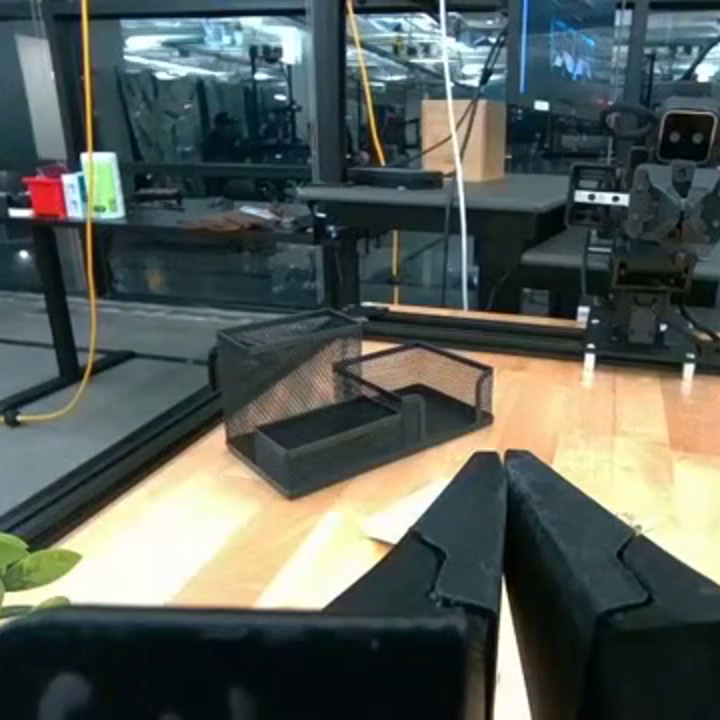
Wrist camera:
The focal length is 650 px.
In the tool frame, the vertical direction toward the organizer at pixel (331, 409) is down.
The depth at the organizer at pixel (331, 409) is 54 centimetres.
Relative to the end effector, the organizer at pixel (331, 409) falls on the left.
